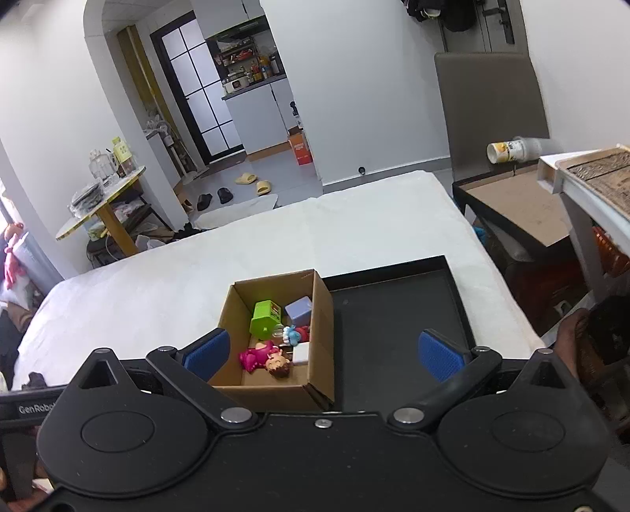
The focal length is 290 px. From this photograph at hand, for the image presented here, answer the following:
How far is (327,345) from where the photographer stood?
388 mm

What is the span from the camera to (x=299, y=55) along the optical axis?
4.144 feet

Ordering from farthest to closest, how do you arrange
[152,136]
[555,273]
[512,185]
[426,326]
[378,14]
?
[152,136]
[378,14]
[512,185]
[555,273]
[426,326]

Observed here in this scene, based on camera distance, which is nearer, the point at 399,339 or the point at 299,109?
the point at 399,339

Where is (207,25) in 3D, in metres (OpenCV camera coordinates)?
(-1.078, -2.183, 1.904)

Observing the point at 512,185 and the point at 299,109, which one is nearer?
the point at 512,185

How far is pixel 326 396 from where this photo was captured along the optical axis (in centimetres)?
33.3

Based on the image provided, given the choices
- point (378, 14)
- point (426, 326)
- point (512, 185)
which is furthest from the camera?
point (378, 14)

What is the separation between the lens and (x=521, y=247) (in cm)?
47.7

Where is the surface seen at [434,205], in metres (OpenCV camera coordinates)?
(0.250, -0.127, 0.625)

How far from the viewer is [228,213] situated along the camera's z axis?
1.911 m

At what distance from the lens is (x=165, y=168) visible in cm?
257.1

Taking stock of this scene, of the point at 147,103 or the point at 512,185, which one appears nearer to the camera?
the point at 512,185

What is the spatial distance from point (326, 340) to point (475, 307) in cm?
23.0

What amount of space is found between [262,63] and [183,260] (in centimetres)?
245.4

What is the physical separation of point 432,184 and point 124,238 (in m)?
1.279

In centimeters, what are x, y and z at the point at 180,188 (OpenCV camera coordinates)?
(-146.5, -74.5, 268.5)

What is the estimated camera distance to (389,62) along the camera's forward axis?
1255 millimetres

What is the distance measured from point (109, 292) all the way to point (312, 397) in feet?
2.839

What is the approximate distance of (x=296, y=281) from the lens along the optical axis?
0.449 metres

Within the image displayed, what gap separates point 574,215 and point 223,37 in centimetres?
297.5

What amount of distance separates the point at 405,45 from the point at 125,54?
2.973 meters

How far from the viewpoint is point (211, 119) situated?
2784mm
